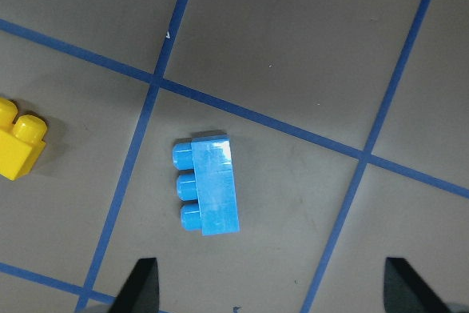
Looking down the gripper's axis, how far ahead of the tips is the yellow block at x=16, y=145, in millimeters? Use a full sentence. -> The gripper's remaining advance to be level with the yellow block at x=16, y=145 is 188 mm.
how far ahead of the gripper tips is the blue block at x=209, y=186 along its axis
Use millimeters. Use a full sentence. -> The along-axis distance from the fingertips to the blue block at x=209, y=186 works out to 204 mm.
Looking at the gripper, is the blue block at x=209, y=186 off to its left or its right? Use a full sentence. -> Horizontally, the blue block at x=209, y=186 is offset from the gripper to the left.
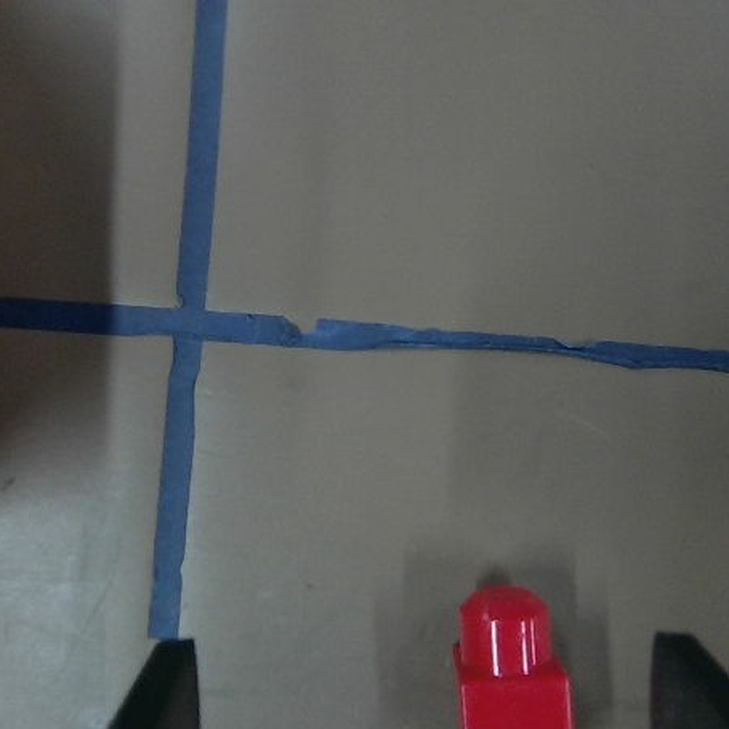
Looking down the gripper's axis, how far ahead of the tips is the red block at x=513, y=684, in millimeters? Use a full sentence. -> The gripper's remaining advance to be level with the red block at x=513, y=684 is 46 mm.
Looking at the gripper, is the red block at x=513, y=684 off to its left or its right? Use a full sentence. -> Horizontally, the red block at x=513, y=684 is offset from the gripper to the right.
